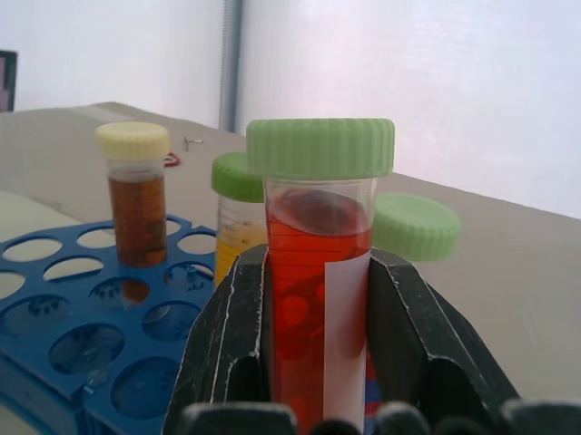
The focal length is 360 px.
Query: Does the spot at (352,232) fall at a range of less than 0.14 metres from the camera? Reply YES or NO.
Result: YES.
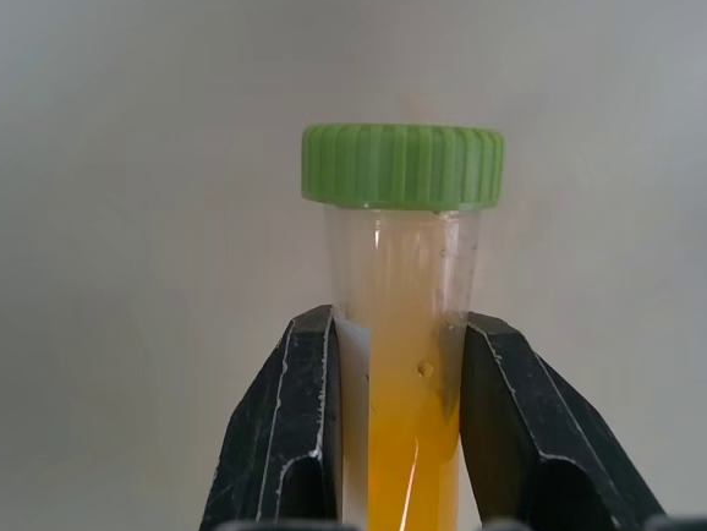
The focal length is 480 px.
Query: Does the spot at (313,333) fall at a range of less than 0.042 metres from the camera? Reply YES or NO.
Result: NO.
